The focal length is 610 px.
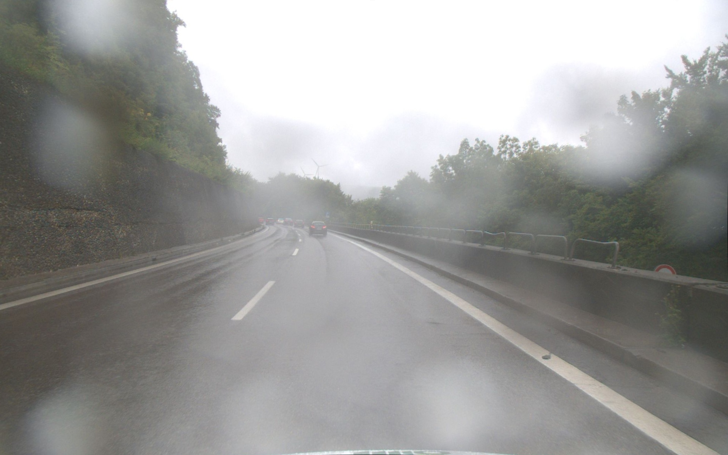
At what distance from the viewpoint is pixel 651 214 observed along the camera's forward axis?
28.3 metres

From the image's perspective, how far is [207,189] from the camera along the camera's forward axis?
41.4 meters

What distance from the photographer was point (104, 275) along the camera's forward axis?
638 inches

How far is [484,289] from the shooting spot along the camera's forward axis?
13285 mm

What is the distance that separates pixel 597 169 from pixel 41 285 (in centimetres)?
2945

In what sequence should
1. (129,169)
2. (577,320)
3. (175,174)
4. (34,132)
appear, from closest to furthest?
(577,320)
(34,132)
(129,169)
(175,174)

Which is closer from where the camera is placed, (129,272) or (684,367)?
(684,367)

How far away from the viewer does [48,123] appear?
1727cm

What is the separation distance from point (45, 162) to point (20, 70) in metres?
2.44

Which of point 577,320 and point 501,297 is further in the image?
point 501,297

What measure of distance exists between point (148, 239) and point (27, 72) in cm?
815

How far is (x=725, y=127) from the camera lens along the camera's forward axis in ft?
78.6

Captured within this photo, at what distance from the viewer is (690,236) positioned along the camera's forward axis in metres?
24.4

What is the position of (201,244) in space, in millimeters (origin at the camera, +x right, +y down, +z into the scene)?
(-9314, 1080, 33896)

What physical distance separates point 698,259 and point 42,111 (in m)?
24.7

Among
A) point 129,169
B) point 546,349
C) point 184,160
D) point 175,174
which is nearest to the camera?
point 546,349

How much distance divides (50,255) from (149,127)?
35.4 metres

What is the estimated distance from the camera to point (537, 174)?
148 ft

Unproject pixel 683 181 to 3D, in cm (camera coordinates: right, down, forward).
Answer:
(1316, -170, 2567)

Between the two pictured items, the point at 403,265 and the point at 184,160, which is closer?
the point at 403,265

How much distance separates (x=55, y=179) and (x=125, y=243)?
16.2 feet

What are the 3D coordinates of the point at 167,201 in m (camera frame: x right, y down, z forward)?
(-9.42, -0.97, 28.44)

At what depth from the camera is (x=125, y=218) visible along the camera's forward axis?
2190cm
